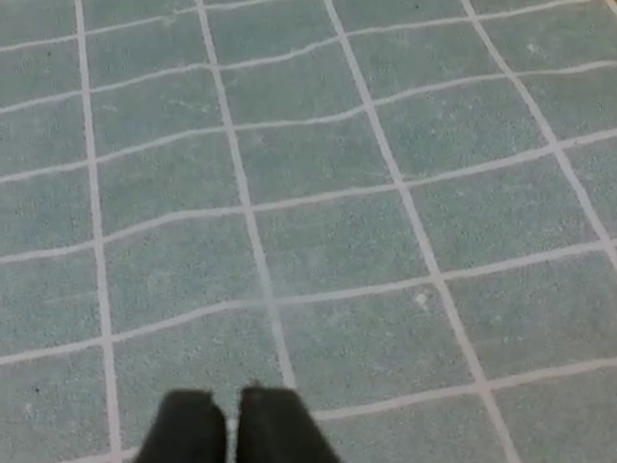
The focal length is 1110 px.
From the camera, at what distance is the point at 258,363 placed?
0.296 m

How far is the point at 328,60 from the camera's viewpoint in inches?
15.50

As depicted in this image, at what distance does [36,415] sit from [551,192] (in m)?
0.163

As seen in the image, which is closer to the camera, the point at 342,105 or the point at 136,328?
the point at 136,328

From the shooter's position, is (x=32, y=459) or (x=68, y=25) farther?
(x=68, y=25)

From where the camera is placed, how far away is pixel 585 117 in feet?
1.196

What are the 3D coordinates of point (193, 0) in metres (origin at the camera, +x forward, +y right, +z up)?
(0.427, -0.044, 0.090)

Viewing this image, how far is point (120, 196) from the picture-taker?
346 mm

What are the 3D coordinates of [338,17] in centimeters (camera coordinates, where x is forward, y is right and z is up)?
(41.3, 1.1, 7.9)

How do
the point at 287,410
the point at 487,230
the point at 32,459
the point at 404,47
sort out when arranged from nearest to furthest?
the point at 287,410
the point at 32,459
the point at 487,230
the point at 404,47

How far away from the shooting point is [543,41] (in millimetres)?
396

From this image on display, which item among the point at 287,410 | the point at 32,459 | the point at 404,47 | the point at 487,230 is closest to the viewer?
the point at 287,410

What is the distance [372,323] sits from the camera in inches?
11.98

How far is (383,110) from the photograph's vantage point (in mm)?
372

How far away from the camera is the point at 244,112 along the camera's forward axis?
375 mm

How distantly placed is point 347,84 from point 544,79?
6.5 cm

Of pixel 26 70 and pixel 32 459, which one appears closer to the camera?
pixel 32 459

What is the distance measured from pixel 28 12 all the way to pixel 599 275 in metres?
0.241

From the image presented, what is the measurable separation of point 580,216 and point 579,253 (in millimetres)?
15

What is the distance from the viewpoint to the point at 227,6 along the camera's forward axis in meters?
0.423

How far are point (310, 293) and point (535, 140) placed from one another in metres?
0.095

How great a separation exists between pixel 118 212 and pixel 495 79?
0.445 feet

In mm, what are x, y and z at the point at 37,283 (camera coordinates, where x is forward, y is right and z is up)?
(319, -79, -15)
